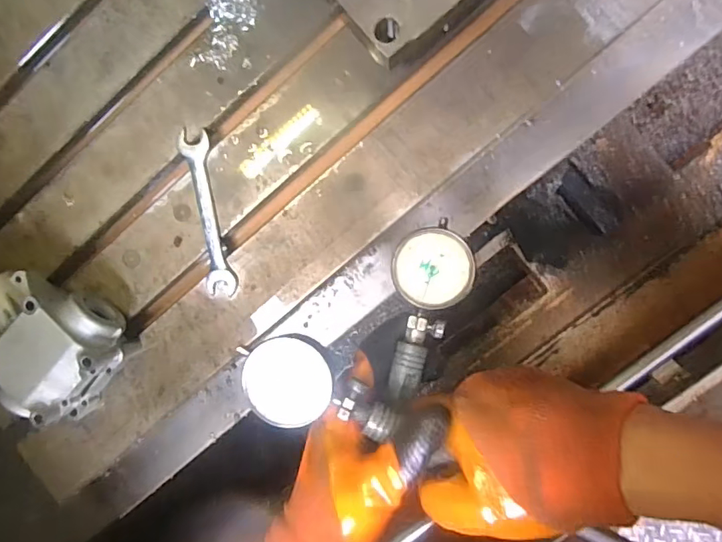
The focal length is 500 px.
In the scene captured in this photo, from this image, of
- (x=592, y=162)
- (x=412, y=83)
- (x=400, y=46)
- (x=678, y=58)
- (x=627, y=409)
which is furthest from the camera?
(x=592, y=162)

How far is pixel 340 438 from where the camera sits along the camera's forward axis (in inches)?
12.32

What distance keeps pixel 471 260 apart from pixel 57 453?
538 millimetres

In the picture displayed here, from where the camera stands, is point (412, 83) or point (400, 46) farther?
point (412, 83)

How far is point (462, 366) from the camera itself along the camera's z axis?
3.449 ft

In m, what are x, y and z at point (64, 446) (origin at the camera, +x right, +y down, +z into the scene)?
(-0.354, 0.208, 0.574)

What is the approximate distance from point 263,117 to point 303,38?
92mm

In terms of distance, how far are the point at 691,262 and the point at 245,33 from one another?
86.1 cm

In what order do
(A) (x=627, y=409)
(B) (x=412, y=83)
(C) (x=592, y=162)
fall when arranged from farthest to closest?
(C) (x=592, y=162), (B) (x=412, y=83), (A) (x=627, y=409)

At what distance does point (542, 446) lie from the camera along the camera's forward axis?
0.264 metres

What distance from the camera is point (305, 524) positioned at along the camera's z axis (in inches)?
11.87

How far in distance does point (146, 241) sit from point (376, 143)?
10.76 inches

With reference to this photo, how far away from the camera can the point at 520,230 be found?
101.1cm

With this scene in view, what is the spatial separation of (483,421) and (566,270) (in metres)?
0.815

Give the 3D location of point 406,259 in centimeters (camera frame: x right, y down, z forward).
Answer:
(3.0, -0.8, 34.7)

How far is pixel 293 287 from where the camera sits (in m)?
0.536

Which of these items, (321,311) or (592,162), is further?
(592,162)

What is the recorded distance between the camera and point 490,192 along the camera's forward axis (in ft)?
1.943

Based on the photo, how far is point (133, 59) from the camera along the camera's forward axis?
530mm

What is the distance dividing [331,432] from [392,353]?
0.232 feet

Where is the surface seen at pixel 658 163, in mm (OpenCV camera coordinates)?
(565, -208, 1003)

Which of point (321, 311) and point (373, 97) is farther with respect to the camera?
point (321, 311)

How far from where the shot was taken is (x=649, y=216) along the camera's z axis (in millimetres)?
1003
